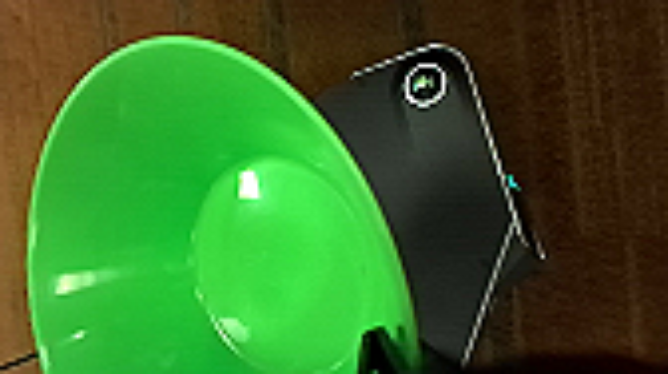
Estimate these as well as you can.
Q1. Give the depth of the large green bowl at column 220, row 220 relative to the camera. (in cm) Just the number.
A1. 18.6

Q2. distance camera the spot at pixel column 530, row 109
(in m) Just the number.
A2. 0.660

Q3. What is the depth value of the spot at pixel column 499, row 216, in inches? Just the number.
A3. 16.2

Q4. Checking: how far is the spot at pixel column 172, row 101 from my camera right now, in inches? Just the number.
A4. 6.1

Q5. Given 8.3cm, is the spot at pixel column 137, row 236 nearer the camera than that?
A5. No.

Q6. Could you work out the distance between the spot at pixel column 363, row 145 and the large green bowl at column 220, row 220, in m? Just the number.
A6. 0.339

